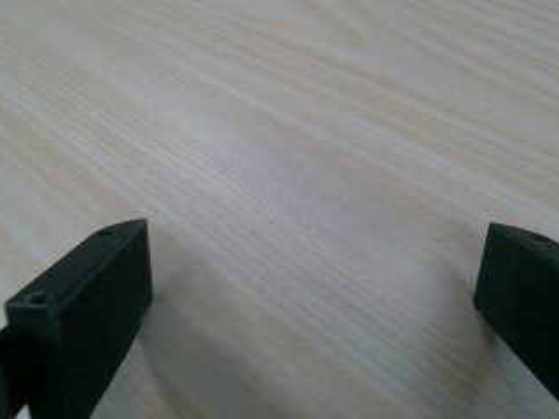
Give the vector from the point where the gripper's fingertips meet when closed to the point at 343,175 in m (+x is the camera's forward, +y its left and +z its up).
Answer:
(0.007, -0.012, 0.017)

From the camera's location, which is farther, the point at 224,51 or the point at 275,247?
the point at 224,51

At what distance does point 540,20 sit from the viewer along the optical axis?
157 millimetres

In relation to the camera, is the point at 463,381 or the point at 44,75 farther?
the point at 44,75

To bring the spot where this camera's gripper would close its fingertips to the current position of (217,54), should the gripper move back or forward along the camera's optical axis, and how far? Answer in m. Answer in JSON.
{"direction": "forward", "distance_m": 0.033}

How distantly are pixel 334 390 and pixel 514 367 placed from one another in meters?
0.04

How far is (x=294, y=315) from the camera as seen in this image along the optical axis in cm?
9.9

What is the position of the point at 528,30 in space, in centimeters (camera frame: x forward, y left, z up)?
(15.3, -10.1, 7.2)

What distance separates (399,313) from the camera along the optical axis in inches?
3.90

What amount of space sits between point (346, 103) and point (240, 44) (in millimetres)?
50

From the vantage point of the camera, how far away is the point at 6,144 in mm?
124

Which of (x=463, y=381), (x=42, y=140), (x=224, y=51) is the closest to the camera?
(x=463, y=381)

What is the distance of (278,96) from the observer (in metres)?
0.14

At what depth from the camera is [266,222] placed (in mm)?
111

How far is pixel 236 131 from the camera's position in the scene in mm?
127

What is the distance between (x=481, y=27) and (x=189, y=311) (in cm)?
15.6

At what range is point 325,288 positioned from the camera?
102mm

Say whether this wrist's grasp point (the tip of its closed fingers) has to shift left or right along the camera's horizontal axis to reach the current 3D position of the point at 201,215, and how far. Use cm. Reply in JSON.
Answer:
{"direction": "left", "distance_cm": 3.1}

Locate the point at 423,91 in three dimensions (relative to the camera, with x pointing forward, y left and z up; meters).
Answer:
(0.137, -0.052, 0.042)

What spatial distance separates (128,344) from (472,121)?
125 mm

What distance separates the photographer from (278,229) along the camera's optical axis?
0.11m

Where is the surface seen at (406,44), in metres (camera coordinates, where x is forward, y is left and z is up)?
(0.149, -0.050, 0.065)

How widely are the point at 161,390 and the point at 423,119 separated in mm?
114

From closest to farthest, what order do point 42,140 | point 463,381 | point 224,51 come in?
point 463,381 < point 42,140 < point 224,51

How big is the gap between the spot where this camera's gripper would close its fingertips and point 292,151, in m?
0.03

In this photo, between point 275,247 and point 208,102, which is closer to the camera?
point 275,247

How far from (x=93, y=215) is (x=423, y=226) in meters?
0.10
